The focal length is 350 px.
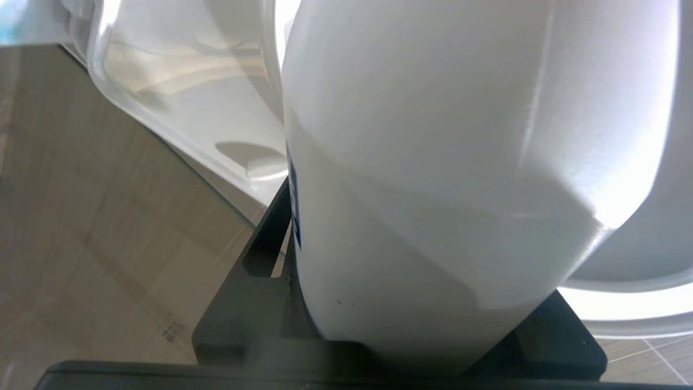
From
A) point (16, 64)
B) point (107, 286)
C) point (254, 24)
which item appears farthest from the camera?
point (107, 286)

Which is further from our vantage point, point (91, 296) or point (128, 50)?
point (91, 296)

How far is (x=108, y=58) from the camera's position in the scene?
9.21 inches

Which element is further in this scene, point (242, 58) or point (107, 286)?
point (107, 286)

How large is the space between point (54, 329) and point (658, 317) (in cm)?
130.4

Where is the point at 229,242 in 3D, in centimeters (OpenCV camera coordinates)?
(-24.4, 10.3, 71.1)

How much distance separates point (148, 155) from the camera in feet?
2.149

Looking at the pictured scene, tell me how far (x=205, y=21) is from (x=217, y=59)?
0.022 metres

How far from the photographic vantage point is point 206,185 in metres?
0.667

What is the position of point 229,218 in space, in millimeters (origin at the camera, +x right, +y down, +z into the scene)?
(-236, 49, 688)

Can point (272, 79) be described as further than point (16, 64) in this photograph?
No

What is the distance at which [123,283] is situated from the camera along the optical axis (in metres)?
0.839

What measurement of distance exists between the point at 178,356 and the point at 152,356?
101 mm

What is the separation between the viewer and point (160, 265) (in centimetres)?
78.7

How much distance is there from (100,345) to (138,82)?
1.012 m

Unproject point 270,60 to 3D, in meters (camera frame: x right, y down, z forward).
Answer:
(-0.047, -0.081, 0.211)

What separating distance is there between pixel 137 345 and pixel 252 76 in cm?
96.9

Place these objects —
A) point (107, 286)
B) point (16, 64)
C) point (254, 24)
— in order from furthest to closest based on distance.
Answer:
point (107, 286)
point (16, 64)
point (254, 24)

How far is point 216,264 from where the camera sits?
746mm

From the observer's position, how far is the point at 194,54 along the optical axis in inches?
8.62

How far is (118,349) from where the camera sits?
922 millimetres

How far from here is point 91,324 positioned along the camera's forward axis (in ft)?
3.024

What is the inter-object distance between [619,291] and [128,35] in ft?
1.217
